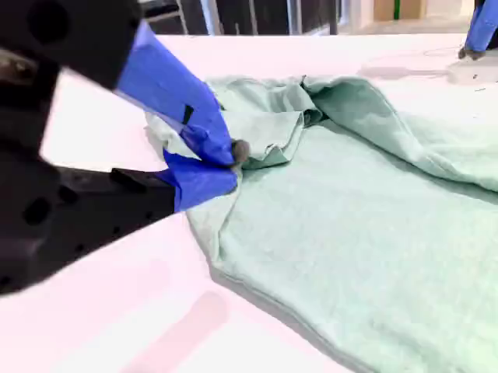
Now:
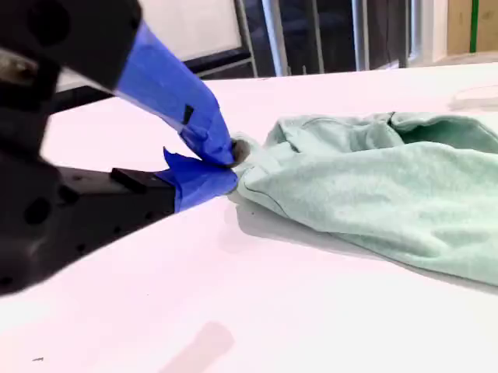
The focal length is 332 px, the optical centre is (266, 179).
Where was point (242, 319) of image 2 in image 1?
[176, 256]
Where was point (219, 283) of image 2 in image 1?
[154, 230]
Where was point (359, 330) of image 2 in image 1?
[272, 254]
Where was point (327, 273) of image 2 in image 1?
[250, 215]
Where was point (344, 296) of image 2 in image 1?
[262, 231]
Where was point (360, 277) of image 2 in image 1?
[276, 216]
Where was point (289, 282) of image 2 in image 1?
[217, 225]
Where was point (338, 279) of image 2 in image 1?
[258, 219]
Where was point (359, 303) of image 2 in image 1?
[273, 235]
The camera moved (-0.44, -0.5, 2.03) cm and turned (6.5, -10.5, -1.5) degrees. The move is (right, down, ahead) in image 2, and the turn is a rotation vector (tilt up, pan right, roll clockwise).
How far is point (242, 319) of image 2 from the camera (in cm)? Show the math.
Same point in image 1: (176, 256)
Lens distortion: too large to triangulate
Depth by eye ≈ 13.0 cm
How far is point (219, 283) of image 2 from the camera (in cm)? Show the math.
Same point in image 1: (154, 230)
Lens distortion: too large to triangulate
Depth by eye ≈ 15.1 cm
